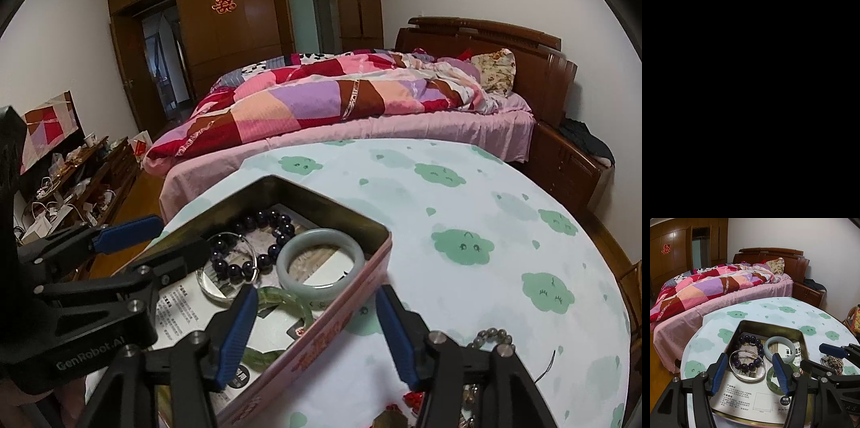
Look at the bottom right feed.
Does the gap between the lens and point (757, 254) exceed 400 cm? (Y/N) N
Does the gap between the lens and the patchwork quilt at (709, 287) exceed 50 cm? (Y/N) Y
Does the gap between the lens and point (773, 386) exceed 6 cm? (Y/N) Y
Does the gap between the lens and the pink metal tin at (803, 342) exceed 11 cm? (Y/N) Y
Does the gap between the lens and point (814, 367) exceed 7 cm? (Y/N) Y
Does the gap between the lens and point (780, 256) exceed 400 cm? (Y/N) N
